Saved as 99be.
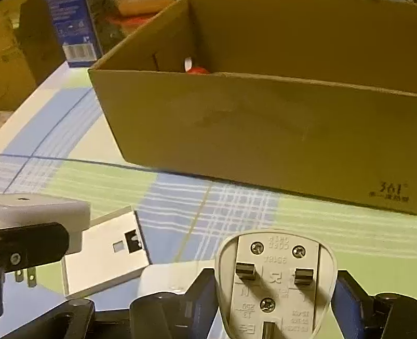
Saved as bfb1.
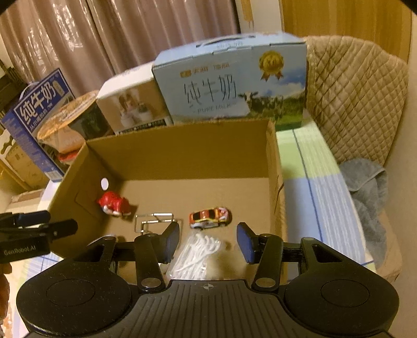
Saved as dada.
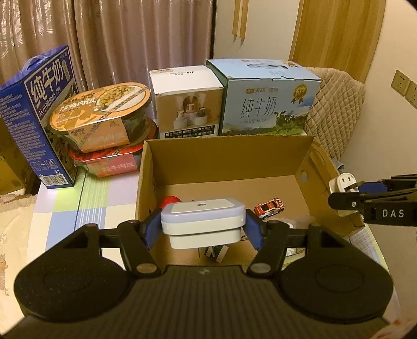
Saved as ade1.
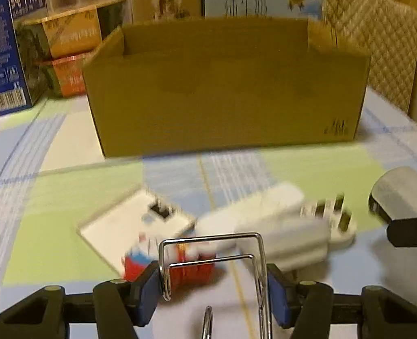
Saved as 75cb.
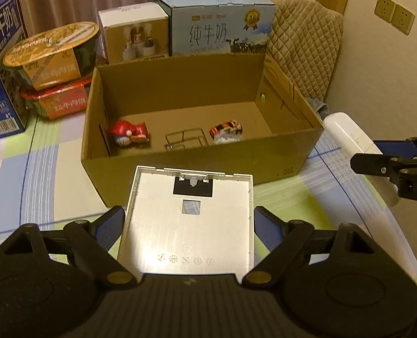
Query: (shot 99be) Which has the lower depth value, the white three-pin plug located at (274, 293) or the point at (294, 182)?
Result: The white three-pin plug located at (274, 293).
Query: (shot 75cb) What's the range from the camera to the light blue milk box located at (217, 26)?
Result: 45.5 cm.
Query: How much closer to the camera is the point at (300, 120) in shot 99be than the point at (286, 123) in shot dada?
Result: 17.1 cm.
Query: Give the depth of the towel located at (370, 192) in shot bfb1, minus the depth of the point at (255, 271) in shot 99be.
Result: 34.3 cm.
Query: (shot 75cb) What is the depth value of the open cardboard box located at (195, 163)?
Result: 30.0 cm.
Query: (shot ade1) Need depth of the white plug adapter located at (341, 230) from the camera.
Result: 23.8 cm.
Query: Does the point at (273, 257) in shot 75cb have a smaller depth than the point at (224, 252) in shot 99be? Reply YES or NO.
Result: YES.
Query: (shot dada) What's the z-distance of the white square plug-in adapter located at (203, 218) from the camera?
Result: 12.3 cm.
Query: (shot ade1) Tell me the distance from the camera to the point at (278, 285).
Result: 11.2 cm.
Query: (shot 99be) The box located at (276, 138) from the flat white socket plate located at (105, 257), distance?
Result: 20.0 cm.
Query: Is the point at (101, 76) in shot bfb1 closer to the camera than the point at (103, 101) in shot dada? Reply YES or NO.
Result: NO.
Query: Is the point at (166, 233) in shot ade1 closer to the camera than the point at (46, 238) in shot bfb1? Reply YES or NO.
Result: NO.
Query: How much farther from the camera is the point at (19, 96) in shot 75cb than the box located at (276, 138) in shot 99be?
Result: 5.9 cm.
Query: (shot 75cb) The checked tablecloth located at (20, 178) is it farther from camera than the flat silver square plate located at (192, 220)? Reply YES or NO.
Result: YES.
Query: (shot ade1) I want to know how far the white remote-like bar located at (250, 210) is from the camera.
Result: 27.5 cm.
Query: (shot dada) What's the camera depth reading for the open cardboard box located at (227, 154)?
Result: 36.2 cm.
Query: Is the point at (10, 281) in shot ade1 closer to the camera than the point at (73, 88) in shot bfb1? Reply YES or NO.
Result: YES.
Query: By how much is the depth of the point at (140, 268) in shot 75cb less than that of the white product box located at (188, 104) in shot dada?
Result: 22.0 cm.
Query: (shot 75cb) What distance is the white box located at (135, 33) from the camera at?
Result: 39.2 cm.
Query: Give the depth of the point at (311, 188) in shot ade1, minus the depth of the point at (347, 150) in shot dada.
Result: -50.2 cm.
